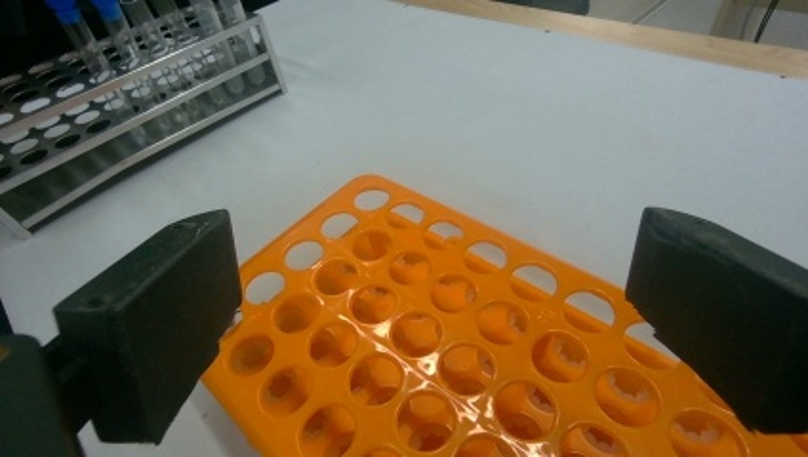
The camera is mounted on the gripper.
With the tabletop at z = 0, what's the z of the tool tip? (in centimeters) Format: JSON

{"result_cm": 10.0}

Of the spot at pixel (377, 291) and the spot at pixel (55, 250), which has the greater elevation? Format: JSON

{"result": "spot at pixel (377, 291)"}

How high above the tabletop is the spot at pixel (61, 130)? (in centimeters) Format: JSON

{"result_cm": 4.4}

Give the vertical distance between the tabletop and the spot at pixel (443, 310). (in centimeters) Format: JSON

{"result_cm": 4.6}

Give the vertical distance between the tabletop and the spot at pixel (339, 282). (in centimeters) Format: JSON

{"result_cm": 4.6}

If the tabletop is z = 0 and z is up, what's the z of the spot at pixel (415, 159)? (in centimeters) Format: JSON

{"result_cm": 0.0}

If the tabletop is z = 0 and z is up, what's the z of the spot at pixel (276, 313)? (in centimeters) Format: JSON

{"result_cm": 4.8}

